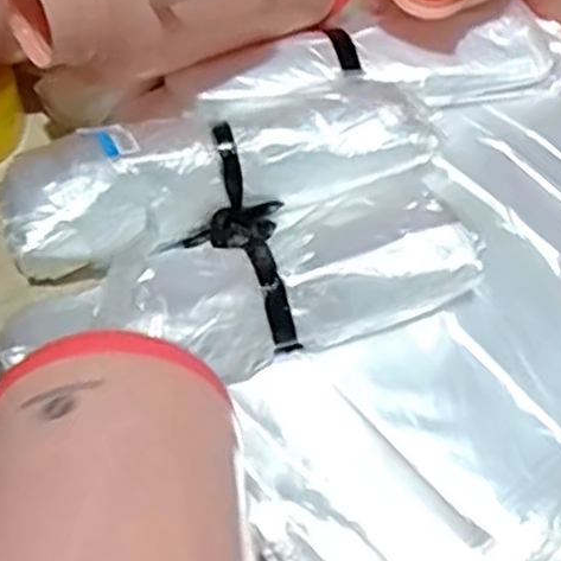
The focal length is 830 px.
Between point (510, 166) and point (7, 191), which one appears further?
point (510, 166)

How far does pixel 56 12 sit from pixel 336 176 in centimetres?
22.4

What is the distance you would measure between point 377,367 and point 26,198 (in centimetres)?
26.4

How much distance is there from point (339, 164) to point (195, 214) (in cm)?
10.9

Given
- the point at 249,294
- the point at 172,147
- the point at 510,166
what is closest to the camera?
the point at 249,294

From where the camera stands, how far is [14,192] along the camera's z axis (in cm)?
57.2

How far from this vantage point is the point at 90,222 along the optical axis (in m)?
0.57

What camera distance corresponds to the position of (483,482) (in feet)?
1.64

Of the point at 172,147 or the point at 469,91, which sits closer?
the point at 172,147

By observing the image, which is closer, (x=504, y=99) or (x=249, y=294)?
(x=249, y=294)

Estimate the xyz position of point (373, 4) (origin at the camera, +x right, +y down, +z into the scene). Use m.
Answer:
(0.078, -0.234, 0.694)

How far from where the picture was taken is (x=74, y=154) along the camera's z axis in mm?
569

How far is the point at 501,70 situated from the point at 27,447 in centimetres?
47.9

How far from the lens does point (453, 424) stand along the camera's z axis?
1.710ft

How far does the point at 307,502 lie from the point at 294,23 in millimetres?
357

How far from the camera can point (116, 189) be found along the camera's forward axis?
56.5 centimetres

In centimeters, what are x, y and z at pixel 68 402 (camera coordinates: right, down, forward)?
(-9.1, 5.2, 35.6)

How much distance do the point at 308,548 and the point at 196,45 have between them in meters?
0.34

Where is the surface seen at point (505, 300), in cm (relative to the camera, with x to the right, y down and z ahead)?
(15.1, 1.3, 56.8)

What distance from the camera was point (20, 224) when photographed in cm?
56.4

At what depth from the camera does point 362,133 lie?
59.5 centimetres

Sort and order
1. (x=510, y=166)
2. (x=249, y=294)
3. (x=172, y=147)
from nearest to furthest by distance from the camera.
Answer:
(x=249, y=294), (x=172, y=147), (x=510, y=166)

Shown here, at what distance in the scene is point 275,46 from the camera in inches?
24.87
